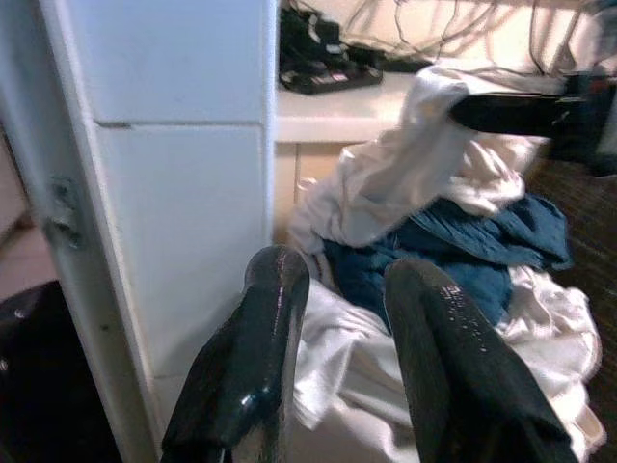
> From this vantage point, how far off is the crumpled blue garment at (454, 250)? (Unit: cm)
45.2
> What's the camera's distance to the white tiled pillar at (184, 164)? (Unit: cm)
29.9
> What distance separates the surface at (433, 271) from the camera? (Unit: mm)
88
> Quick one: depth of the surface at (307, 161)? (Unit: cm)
59.1
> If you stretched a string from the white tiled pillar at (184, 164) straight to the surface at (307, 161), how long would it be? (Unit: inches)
12.2
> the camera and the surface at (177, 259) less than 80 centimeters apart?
yes
